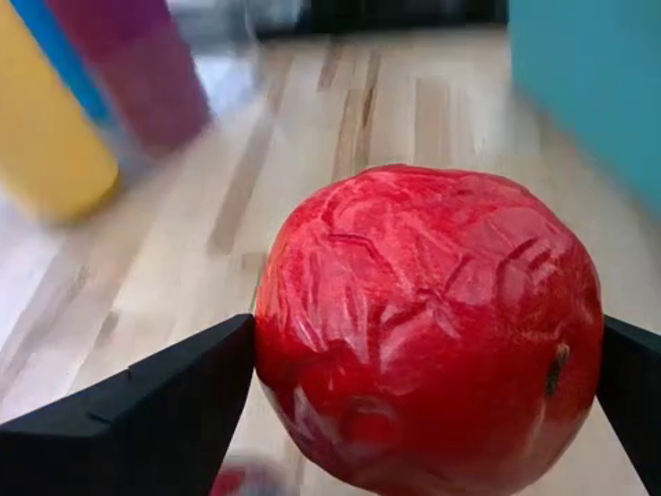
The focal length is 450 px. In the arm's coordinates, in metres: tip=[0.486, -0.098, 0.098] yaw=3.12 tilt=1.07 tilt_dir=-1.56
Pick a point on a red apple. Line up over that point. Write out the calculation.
Red apple: pixel (427, 331)
Spot straight below the gripper: (422, 330)
Offset right in the picture ≈ -0.001 m
Offset up in the picture ≈ -0.018 m
Picture right, in the arm's axes = (cos(yaw), sin(yaw)) = (cos(3.12), sin(3.12)) = (-1.000, 0.022)
Picture up, in the arm's axes = (-sin(yaw), cos(yaw)) = (-0.022, -1.000)
Move = offset right * picture right + offset up * picture up = -0.001 * (-1.000, 0.022) + (-0.018) * (-0.022, -1.000) = (0.001, 0.018) m
Target = tip + move = (0.486, -0.098) + (0.001, 0.018) = (0.487, -0.080) m
Distance to move = sqrt(0.001^2 + 0.018^2) = 0.018 m
Lined up before the move (within 0.02 m)? 0.018 < 0.02, so yes
